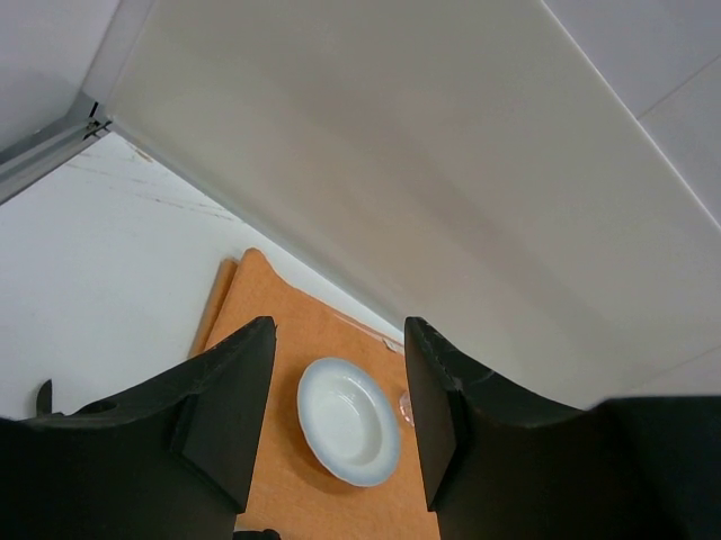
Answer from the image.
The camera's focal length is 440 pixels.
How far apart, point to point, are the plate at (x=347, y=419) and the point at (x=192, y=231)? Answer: 14.2 inches
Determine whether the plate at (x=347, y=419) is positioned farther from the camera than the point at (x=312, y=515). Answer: yes
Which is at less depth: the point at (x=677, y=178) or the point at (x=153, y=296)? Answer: the point at (x=153, y=296)
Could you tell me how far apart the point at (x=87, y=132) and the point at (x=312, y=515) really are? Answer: 24.4 inches
